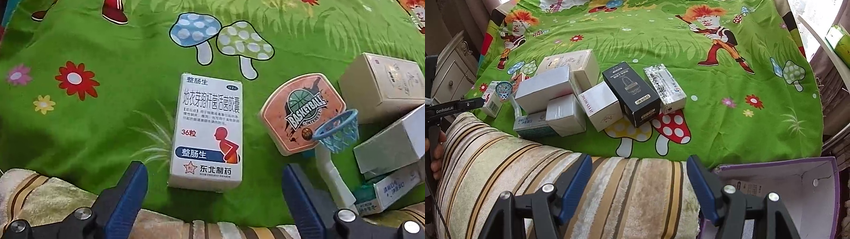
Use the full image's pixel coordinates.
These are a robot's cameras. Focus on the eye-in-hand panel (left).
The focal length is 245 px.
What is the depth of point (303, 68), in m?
0.233
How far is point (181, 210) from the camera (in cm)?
15.2
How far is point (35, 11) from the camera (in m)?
0.188
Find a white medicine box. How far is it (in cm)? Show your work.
Pixel: (207, 132)
Edge pixels: (174, 129), (242, 137)
Apparent span = √((242 − 174)² + (137 − 129)²) = 68 px
Physical span ≈ 4.0 cm
Distance = focal length × physical span / apparent span = 245 × 4.0 / 68 = 14.4 cm
